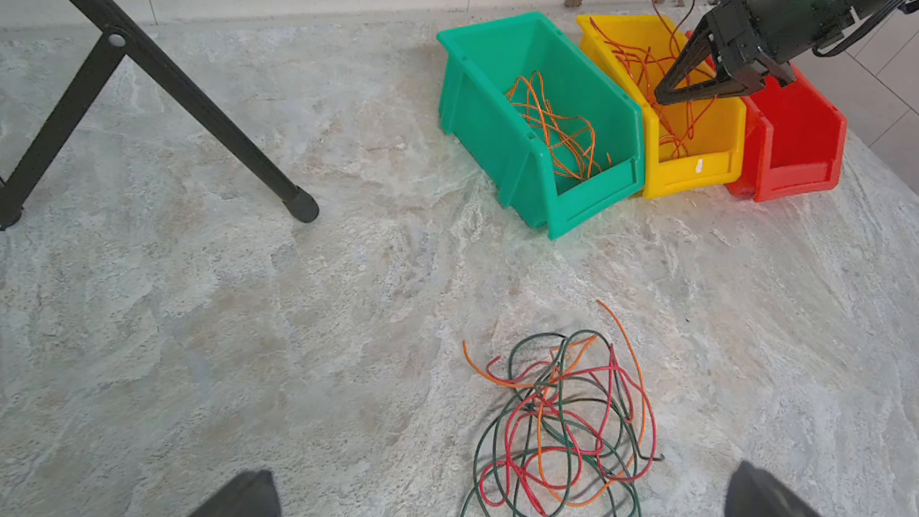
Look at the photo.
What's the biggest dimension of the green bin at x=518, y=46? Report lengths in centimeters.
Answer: 18.7
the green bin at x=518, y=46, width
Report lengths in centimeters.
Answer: 13.0
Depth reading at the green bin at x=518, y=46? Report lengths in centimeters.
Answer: 47.1
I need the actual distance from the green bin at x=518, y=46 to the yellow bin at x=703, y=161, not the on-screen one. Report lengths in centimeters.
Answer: 20.2
